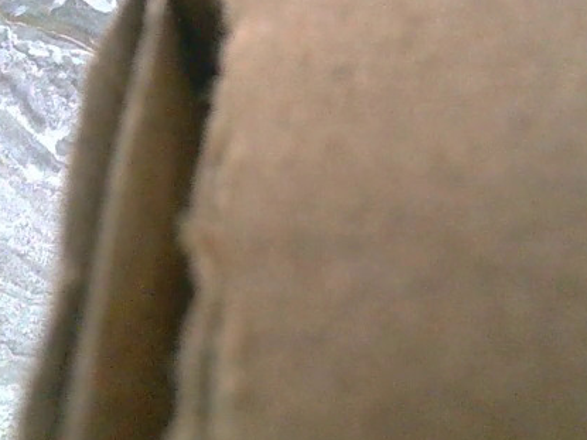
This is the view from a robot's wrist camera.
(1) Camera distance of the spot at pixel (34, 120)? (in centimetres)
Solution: The depth is 30.6 centimetres.
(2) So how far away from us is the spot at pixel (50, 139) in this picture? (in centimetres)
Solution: I'd say 30.5 centimetres.
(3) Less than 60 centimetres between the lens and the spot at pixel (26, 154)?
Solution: Yes
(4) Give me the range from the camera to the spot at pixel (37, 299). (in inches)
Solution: About 11.0 inches from the camera.
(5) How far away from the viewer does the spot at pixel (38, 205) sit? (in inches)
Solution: Around 11.5 inches.
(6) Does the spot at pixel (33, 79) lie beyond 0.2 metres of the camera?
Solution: Yes
